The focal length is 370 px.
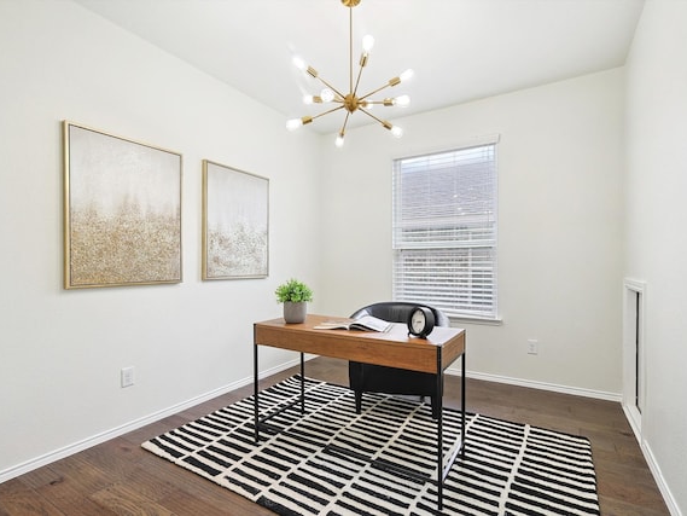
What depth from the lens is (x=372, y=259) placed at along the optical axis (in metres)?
4.27

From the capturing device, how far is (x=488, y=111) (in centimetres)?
357

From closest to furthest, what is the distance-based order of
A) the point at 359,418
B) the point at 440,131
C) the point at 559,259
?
the point at 359,418 → the point at 559,259 → the point at 440,131

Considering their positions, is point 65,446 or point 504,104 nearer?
point 65,446

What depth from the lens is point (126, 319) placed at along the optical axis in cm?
263

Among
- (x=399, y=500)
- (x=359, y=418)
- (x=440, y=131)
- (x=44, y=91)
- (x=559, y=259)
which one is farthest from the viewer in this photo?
(x=440, y=131)

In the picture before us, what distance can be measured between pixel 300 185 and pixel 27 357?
2924 mm

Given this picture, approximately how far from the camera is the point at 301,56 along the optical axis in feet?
9.63

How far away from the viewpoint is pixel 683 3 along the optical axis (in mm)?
1601

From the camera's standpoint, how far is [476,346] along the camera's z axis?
3615mm

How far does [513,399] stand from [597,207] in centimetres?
179

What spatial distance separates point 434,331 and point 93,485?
6.62 ft

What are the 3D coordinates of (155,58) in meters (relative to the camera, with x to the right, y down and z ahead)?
(-1.41, -1.50, 2.82)

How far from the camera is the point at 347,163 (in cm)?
447

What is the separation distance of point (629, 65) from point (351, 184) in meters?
2.74

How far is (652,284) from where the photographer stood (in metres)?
2.09

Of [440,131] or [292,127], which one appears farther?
[440,131]

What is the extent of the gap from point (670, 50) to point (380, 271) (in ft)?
9.69

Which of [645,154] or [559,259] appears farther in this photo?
[559,259]

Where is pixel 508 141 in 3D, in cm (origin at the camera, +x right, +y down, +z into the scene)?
(158, -110, 347)

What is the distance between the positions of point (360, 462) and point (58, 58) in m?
3.02

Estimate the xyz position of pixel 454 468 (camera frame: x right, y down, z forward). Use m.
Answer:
(0.64, 1.20, 2.08)

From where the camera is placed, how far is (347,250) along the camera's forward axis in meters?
4.47
